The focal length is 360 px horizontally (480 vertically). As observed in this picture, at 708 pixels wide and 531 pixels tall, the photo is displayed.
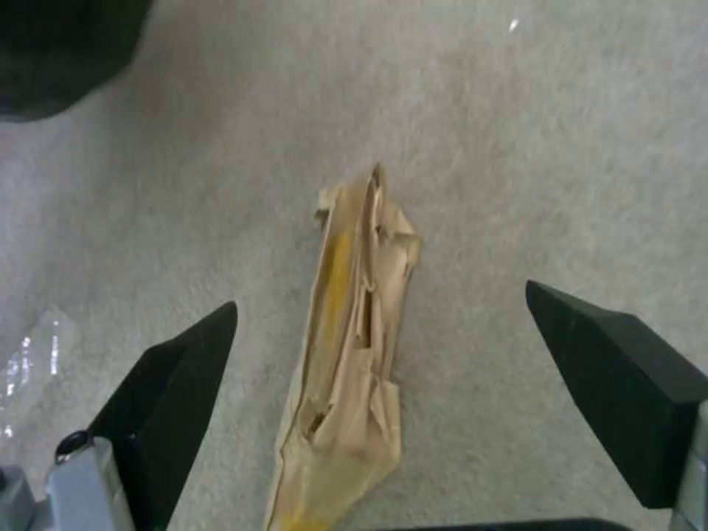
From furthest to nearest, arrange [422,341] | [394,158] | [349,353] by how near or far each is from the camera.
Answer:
[394,158], [422,341], [349,353]

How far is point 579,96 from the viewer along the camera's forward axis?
0.292 metres

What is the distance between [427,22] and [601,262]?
213 mm

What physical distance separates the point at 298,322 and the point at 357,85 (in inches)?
6.61

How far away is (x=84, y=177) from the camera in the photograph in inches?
13.43

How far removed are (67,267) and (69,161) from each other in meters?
0.087

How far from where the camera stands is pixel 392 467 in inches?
9.06

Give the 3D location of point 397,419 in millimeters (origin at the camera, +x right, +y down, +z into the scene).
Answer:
(28, 77, 236)

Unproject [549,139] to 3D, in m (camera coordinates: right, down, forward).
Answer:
(0.156, -0.073, 0.286)

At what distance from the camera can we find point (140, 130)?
0.347 meters

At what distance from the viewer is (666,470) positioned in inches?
3.04

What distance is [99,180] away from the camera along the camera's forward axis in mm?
338

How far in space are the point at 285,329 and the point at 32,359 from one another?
0.216 meters

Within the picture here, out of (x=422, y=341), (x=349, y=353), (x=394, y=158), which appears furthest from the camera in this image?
(x=394, y=158)

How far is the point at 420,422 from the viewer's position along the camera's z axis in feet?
0.800

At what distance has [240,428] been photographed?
259mm

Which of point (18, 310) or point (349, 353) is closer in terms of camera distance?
point (349, 353)

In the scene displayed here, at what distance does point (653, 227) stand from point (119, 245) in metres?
0.424

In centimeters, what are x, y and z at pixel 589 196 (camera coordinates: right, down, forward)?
(17.7, -3.7, 26.9)

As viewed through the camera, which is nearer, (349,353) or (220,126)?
(349,353)

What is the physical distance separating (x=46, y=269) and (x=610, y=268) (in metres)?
0.459

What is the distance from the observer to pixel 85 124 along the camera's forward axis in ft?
1.179
